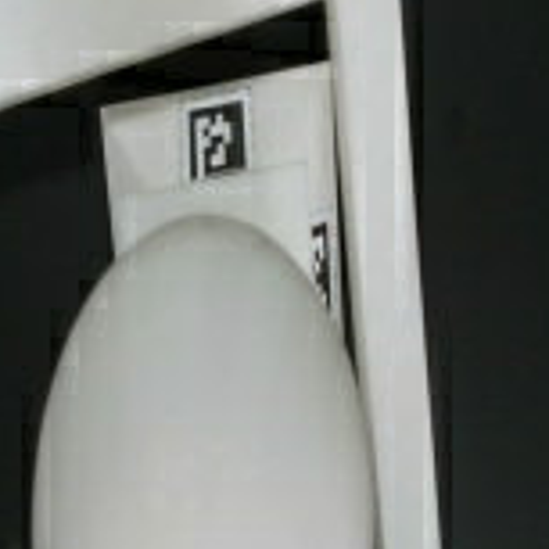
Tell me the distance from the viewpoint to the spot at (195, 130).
roughly 0.205 metres
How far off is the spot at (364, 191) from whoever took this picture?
roughly 0.194 metres
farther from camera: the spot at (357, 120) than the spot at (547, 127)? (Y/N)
N
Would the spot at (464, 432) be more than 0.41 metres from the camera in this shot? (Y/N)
N
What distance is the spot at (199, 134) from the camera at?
roughly 0.204 metres
